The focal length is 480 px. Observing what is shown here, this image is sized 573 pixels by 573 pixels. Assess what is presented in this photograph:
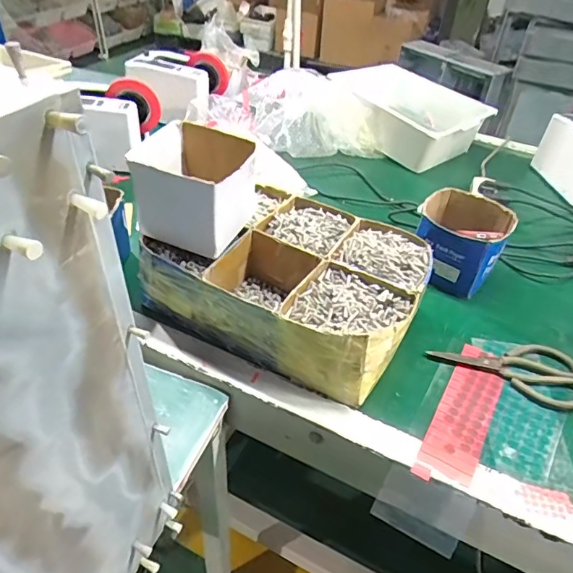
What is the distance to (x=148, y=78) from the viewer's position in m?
1.176

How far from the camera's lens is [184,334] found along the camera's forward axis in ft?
2.305

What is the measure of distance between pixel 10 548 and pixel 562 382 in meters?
0.680

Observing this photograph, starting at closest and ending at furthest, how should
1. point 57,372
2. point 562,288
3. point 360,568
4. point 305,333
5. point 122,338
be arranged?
point 57,372, point 122,338, point 305,333, point 562,288, point 360,568

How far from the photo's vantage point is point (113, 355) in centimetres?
32.9

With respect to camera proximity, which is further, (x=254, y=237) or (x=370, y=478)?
(x=254, y=237)

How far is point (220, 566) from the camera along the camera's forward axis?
101.5 cm

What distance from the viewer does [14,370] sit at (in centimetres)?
24.9

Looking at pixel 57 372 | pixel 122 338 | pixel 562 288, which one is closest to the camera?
pixel 57 372

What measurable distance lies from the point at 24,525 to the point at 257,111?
1.122 m

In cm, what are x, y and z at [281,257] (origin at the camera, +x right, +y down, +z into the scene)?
(-0.7, -4.4, 72.2)

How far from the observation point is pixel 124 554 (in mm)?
444

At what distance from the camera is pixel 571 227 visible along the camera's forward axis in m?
0.998

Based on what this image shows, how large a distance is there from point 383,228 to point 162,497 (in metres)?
0.490

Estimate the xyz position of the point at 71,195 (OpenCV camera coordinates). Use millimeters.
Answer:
(-110, -46, 247)

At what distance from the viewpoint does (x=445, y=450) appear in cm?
59.2

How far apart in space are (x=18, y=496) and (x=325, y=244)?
51.4 cm

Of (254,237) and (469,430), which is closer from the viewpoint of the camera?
(469,430)

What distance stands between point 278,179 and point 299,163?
0.524 ft

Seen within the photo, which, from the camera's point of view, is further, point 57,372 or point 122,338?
point 122,338

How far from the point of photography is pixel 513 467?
0.585m

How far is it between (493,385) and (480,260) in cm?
21.4

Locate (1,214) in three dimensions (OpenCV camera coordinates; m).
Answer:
(-0.126, -0.032, 0.214)
